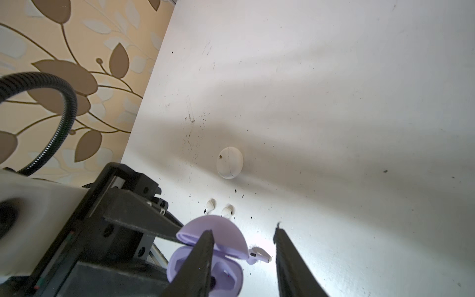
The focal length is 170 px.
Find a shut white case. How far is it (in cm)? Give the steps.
Pixel: (229, 162)
Edges: (217, 158), (242, 167)
Size in the image = sqrt((242 - 217)^2 + (167 - 158)^2) = 27 px
True size ≈ 4.5 cm
Distance from the camera = focal length * true size / size in the image = 170 * 4.5 / 27 = 28.3 cm
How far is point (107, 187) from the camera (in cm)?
13.3
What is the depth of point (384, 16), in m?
0.203
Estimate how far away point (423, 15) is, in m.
0.180
